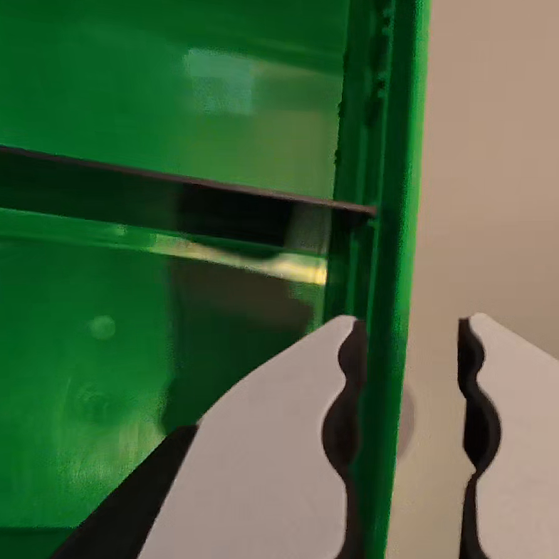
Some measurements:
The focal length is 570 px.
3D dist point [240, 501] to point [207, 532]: 6mm.
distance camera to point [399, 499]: 260mm.
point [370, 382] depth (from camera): 183mm.
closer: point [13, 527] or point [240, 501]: Point [240, 501].
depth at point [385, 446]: 165mm.
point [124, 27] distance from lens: 293mm.
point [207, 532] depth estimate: 77mm.
